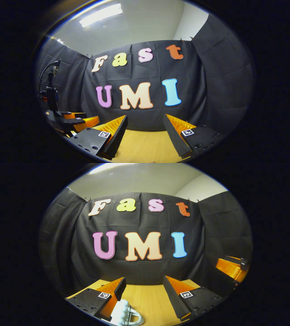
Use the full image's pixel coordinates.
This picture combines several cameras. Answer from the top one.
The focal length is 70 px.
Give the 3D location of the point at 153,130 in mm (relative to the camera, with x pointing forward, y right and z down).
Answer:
(635, 88, 594)

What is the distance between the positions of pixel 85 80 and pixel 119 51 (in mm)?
752

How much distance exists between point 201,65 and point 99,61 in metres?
1.473

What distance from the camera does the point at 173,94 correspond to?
694mm

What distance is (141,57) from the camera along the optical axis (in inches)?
34.13

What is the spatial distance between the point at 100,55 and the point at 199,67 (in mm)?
1542

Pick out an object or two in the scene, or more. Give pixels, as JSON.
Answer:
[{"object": "cable", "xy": [40, 80]}]

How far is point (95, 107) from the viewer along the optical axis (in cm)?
74.5

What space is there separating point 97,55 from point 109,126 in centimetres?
144.6

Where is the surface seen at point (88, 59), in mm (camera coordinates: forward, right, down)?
(1036, -1105, -522)

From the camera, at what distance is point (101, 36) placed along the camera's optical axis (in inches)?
57.17

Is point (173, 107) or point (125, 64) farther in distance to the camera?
point (125, 64)

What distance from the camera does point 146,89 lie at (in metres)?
0.745

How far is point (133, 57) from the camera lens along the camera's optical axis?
893mm

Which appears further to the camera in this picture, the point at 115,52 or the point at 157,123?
the point at 115,52

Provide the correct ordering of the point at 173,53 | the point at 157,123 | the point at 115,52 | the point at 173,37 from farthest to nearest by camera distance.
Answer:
the point at 173,37
the point at 115,52
the point at 173,53
the point at 157,123

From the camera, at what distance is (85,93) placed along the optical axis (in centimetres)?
80.1

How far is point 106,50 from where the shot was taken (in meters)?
2.178
